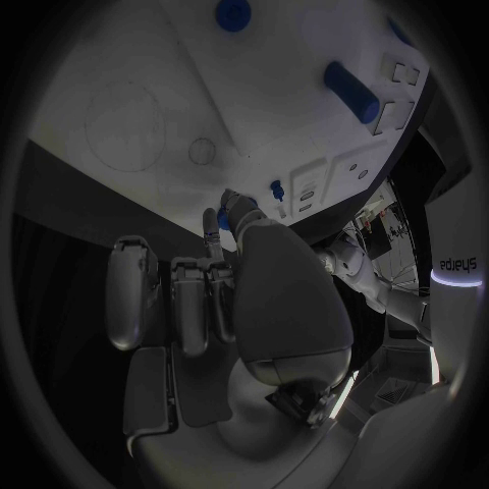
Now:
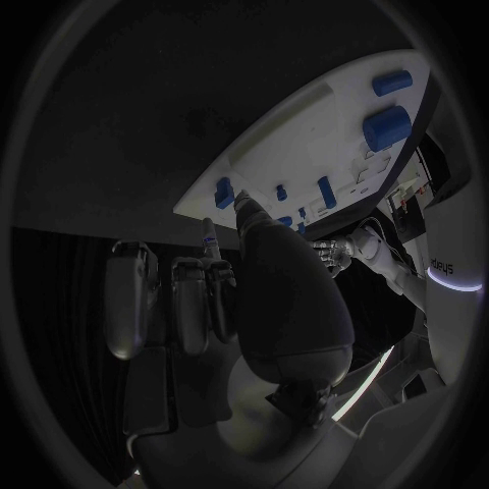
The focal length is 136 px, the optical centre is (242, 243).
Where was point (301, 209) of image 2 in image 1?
[275, 182]
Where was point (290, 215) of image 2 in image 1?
[255, 196]
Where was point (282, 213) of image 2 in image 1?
[241, 183]
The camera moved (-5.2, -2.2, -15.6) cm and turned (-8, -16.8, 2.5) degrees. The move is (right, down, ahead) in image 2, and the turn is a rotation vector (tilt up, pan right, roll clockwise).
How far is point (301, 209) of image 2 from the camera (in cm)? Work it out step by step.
In image 1: (275, 182)
Lens distortion: too large to triangulate
Depth by eye ≈ 28.9 cm
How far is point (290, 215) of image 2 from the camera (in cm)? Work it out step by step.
In image 1: (255, 196)
Lens distortion: too large to triangulate
Depth by eye ≈ 31.6 cm
